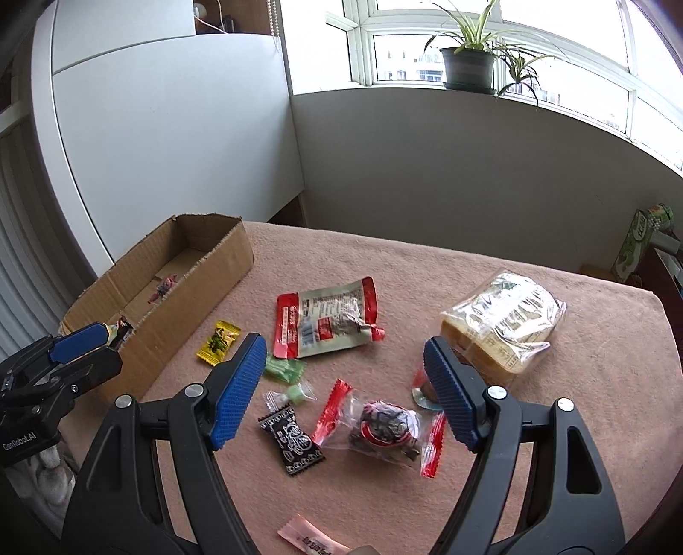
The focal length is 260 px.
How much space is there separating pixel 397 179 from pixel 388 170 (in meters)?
0.037

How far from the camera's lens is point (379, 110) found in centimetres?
59.3

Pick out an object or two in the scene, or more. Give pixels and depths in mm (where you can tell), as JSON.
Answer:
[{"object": "bench", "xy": [555, 384], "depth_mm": 155}, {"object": "clear-wrapped sweet", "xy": [381, 429]}]

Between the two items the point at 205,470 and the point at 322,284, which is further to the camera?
the point at 322,284

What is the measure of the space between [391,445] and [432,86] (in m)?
0.719

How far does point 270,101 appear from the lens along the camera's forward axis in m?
0.578

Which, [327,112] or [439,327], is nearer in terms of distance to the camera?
[439,327]

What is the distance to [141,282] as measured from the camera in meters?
0.305

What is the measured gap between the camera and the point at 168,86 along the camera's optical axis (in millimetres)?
309

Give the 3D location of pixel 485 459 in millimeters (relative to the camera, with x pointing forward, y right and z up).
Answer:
(43, 34, -45)

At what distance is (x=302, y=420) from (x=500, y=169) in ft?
2.286

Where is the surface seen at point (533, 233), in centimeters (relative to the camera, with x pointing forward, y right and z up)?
(61.8, 55.8, 10.7)

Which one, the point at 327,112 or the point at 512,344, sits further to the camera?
the point at 327,112

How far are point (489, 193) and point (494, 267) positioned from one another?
17.72 inches

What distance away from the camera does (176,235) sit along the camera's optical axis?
354mm

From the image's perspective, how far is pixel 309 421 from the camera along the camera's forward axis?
0.561ft

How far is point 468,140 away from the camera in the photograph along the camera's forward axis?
0.552m

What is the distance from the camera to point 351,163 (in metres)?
0.720
